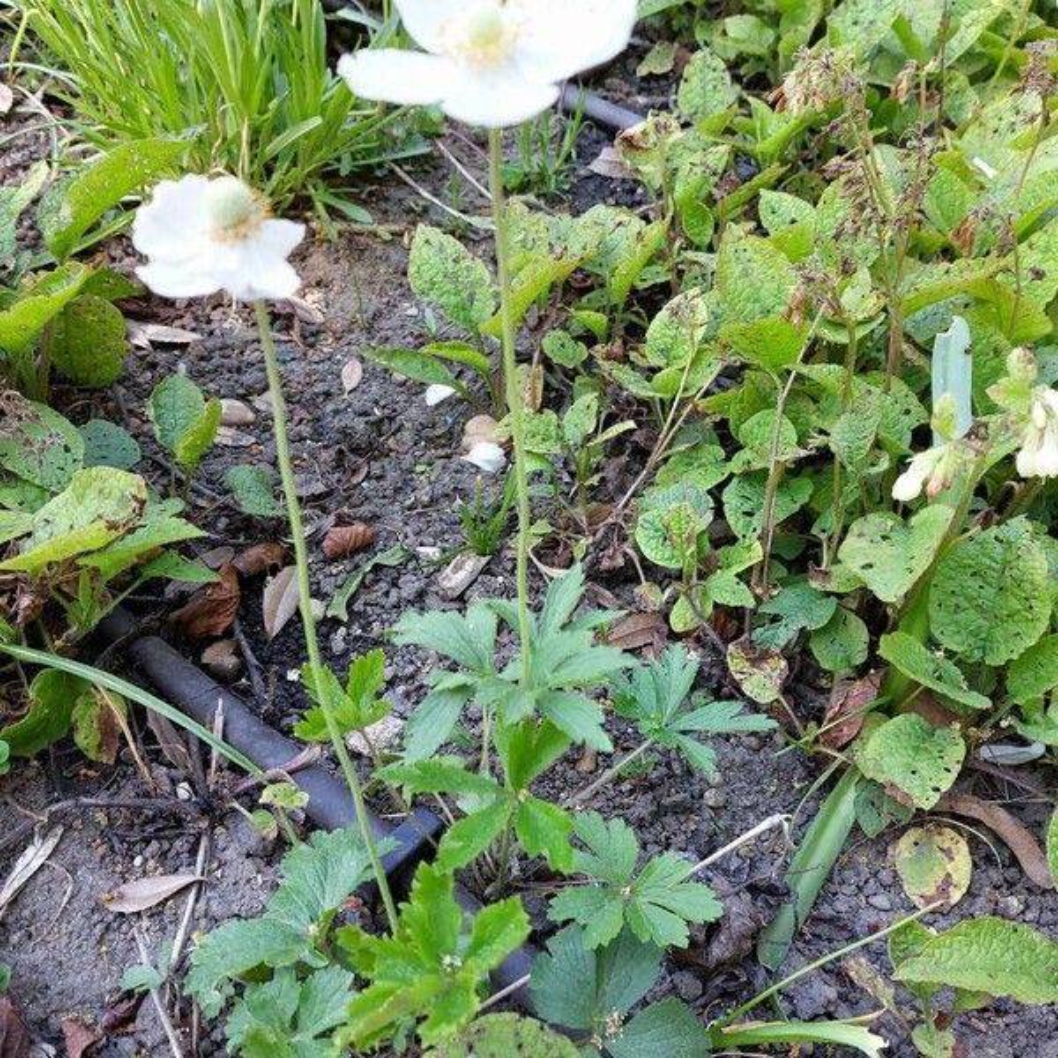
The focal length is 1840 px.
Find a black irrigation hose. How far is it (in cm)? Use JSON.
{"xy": [281, 753], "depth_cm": 71.6}
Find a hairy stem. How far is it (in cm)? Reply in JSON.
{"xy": [307, 603], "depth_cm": 57.1}
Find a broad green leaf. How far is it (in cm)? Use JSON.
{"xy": [103, 189], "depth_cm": 77.2}
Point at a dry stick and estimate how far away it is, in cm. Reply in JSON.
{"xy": [690, 871], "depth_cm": 63.7}
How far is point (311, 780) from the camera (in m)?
0.704
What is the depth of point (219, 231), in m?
0.524
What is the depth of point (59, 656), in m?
0.721
